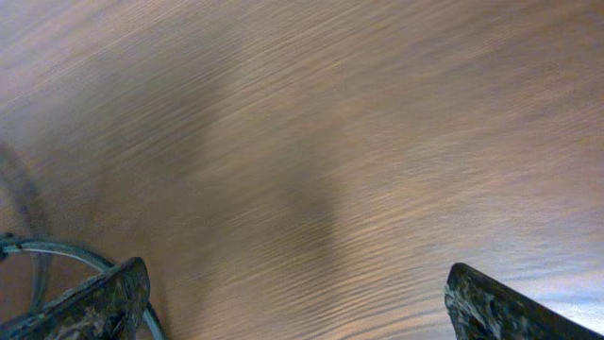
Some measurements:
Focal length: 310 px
From the viewpoint of this photo, point (x=448, y=172) is 7 inches away.
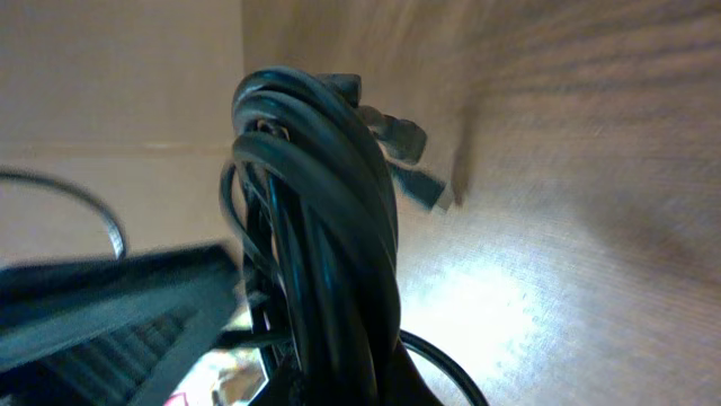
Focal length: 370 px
From the viewpoint of this photo, point (x=375, y=47) is 12 inches away.
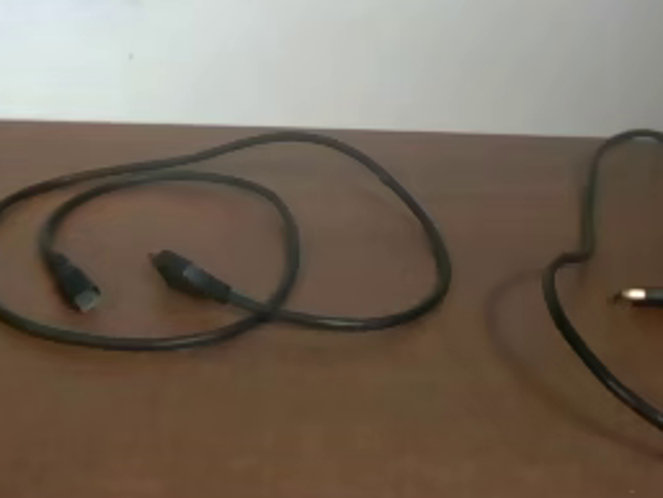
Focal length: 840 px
From the viewpoint of this photo, point (x=452, y=171) is 23 inches away.
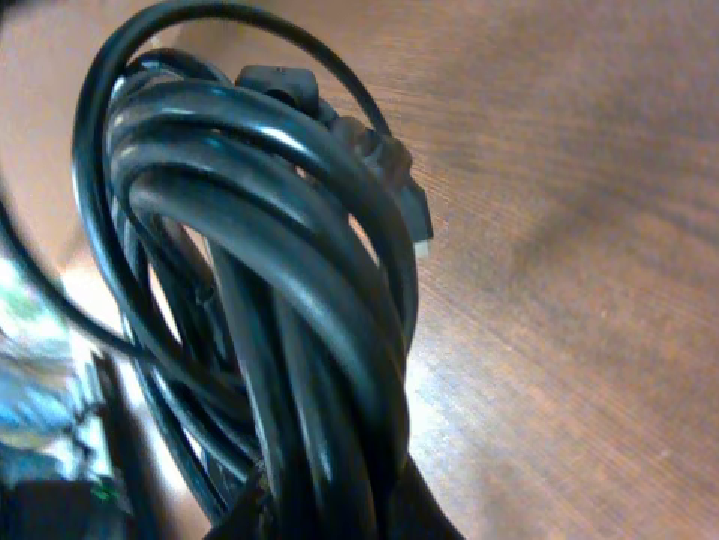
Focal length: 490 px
From the viewpoint of this photo, point (x=54, y=90) is 27 inches away.
